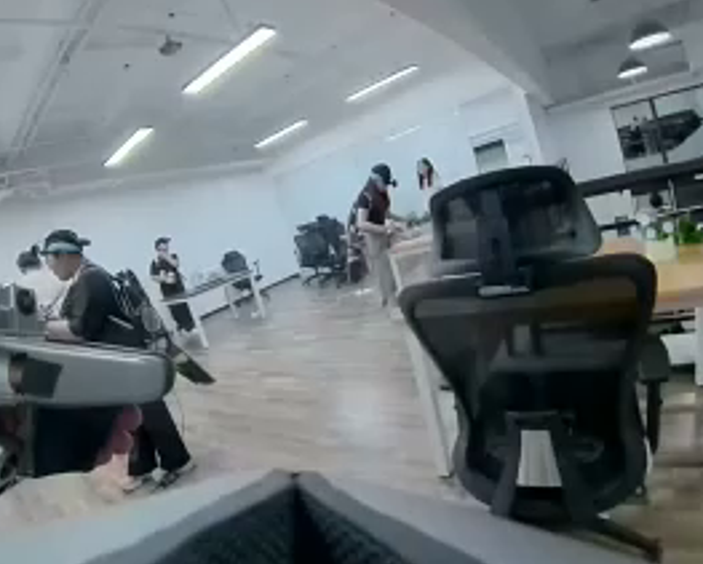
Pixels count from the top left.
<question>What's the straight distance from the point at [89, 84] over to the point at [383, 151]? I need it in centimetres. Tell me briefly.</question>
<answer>Straight line: 386 centimeters.</answer>
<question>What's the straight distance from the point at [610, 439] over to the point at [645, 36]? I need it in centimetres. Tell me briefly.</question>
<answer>Straight line: 495 centimeters.</answer>
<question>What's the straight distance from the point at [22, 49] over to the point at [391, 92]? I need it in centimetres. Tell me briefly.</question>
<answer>Straight line: 472 centimeters.</answer>
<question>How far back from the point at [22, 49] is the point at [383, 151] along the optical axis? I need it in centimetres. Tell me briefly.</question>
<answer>About 319 centimeters.</answer>
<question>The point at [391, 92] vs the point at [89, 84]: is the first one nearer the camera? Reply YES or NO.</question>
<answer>NO.</answer>
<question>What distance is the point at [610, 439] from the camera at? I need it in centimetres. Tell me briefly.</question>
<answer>Maybe 82 centimeters.</answer>
